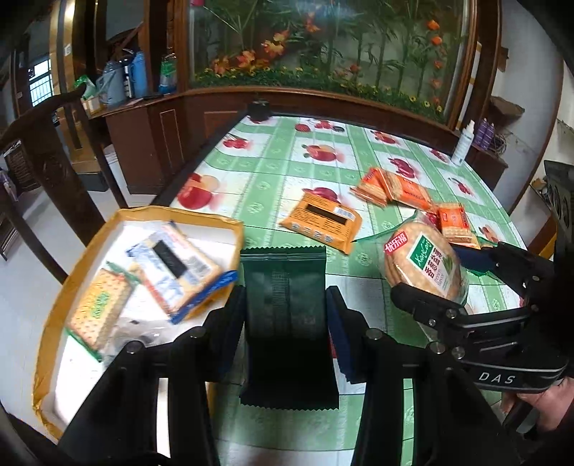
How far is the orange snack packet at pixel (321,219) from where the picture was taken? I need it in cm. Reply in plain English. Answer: Measured from the camera, the orange snack packet at pixel (321,219) is 28.3 cm away.
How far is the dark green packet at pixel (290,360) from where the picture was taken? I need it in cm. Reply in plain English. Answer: Measured from the camera, the dark green packet at pixel (290,360) is 10.5 cm away.
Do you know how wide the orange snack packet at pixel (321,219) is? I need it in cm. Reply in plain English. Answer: Side to side, the width of the orange snack packet at pixel (321,219) is about 8.9 cm.
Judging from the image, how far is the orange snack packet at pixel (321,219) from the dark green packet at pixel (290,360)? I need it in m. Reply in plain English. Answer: distance from the orange snack packet at pixel (321,219) to the dark green packet at pixel (290,360) is roughly 0.204 m
